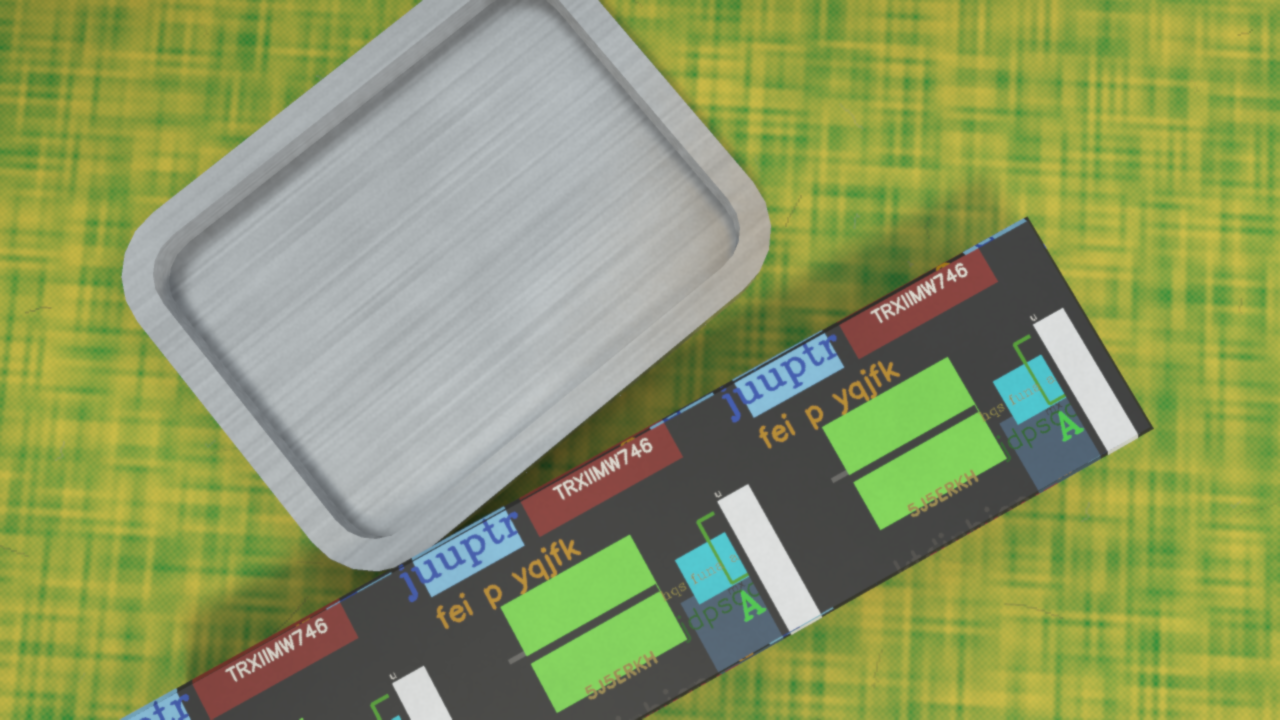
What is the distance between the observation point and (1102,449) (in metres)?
0.22

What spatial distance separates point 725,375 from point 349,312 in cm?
8.5

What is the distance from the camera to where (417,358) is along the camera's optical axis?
251 mm

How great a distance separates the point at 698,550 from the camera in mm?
215

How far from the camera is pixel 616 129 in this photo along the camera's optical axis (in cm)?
25.6

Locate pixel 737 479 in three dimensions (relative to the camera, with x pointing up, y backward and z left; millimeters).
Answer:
(-23, -216, -19)

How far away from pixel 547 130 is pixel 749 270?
5.6cm

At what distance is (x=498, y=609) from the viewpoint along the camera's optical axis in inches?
8.41

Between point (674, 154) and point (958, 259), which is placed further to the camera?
point (674, 154)

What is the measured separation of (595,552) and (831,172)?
0.342 ft

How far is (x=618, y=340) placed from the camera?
0.825ft

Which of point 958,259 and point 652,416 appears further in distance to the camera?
point 652,416

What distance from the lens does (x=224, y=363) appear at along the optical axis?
251mm

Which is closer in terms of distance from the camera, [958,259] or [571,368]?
[958,259]

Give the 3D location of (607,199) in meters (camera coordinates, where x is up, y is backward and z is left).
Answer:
(0.036, -0.255, 0.007)

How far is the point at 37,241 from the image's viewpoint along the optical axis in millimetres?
257

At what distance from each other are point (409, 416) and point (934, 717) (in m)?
0.13

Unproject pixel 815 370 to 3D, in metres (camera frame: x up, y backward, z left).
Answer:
(-0.002, -0.218, -0.034)

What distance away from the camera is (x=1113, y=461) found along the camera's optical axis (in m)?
0.25

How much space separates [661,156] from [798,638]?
0.364 ft

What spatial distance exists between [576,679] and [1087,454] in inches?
4.17
